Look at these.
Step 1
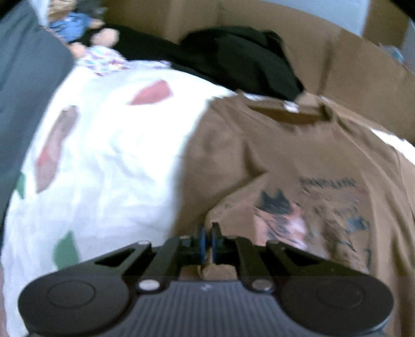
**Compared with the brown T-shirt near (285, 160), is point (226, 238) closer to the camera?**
Yes

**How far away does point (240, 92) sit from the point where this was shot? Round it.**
It's roughly 34cm from the lens.

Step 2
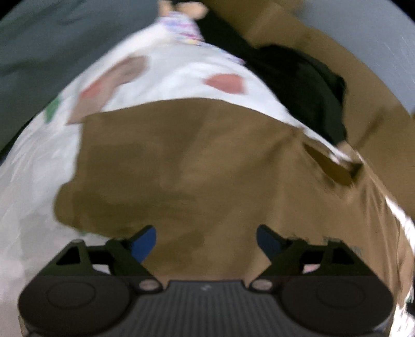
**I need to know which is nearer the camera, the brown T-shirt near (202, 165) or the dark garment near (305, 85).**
I'd say the brown T-shirt.

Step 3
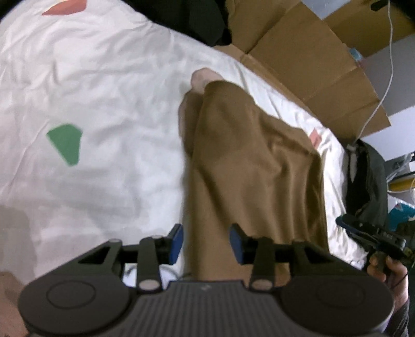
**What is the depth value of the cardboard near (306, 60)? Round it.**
Maybe 35cm.

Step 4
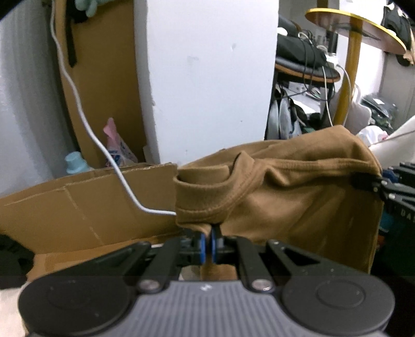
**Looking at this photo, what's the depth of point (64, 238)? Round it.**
Close to 40cm.

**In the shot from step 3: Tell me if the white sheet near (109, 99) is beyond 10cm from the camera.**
Yes

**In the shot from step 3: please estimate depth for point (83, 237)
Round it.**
Around 17cm.

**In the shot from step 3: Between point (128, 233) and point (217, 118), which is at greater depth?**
Point (217, 118) is more distant.

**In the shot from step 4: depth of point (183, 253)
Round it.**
Depth: 9cm.

